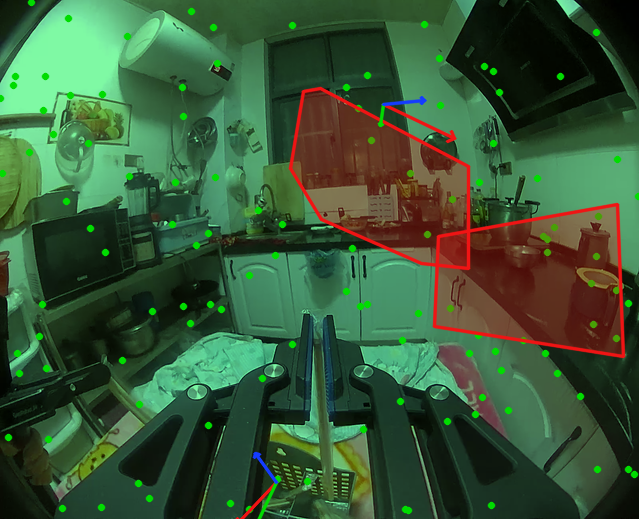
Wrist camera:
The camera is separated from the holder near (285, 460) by 22 centimetres.
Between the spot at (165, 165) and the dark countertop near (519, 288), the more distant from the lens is the spot at (165, 165).
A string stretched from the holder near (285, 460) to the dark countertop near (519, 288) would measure 64 centimetres.
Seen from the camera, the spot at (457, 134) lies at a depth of 147 centimetres.
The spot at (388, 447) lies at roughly 5 centimetres from the camera.
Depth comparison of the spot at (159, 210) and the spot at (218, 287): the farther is the spot at (218, 287).
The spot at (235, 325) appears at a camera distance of 157 centimetres.
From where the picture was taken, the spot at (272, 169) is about 183 centimetres away.
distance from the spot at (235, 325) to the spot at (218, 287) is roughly 30 centimetres
